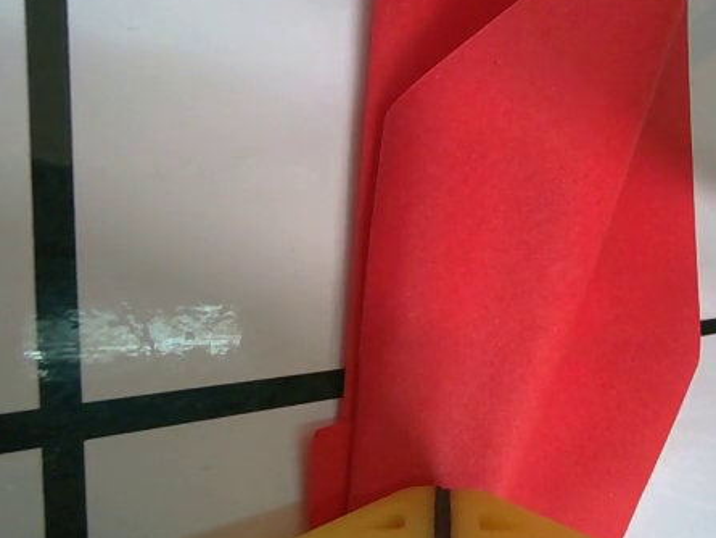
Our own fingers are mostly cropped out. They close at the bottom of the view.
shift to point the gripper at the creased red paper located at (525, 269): 1.2cm to the right; 3.2cm up
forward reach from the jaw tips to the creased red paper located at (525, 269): 1.9cm
